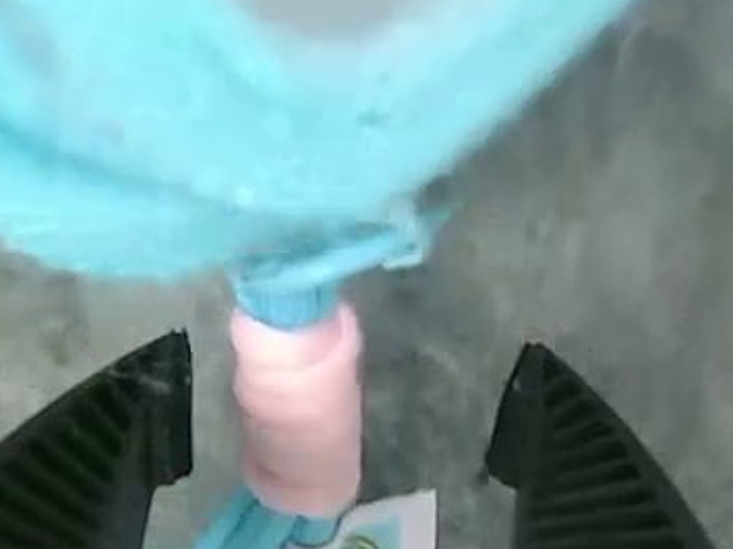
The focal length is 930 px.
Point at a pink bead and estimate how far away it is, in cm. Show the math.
Position in the image: (295, 376)
Edge pixels: (241, 415), (361, 408)
Size in pixels = √((361 − 241)² + (415 − 408)²) = 120 px
Actual size ≈ 1.6 cm
Depth = focal length × actual size / size in pixels = 930 × 1.6 / 120 = 12.4 cm
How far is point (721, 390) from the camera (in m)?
0.160
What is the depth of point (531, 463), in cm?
10.5
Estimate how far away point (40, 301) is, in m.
0.149
